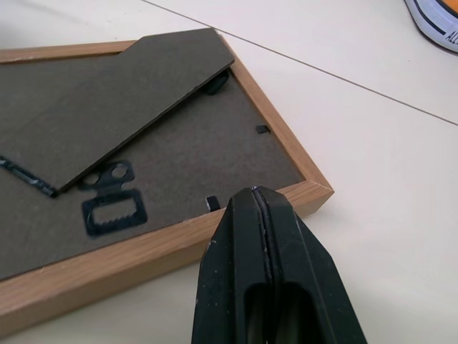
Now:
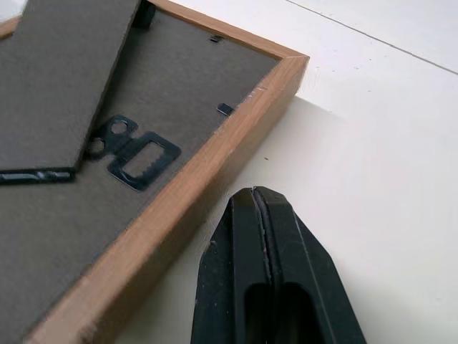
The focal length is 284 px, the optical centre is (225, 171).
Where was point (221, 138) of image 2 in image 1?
moved
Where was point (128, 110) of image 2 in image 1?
moved
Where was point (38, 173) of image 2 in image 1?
moved
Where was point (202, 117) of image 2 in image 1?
moved
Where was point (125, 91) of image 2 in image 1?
moved
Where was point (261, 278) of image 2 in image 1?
on the gripper
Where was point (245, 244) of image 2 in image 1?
on the gripper
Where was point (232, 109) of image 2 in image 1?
moved
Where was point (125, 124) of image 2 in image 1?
moved
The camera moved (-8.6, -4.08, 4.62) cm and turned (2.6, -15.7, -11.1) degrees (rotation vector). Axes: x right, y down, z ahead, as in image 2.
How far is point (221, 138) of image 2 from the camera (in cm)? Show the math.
In image 1: it moved, so can't triangulate
Estimated depth ≈ 10.1 cm
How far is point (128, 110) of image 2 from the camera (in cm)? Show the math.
In image 1: it moved, so can't triangulate
Estimated depth ≈ 11.1 cm
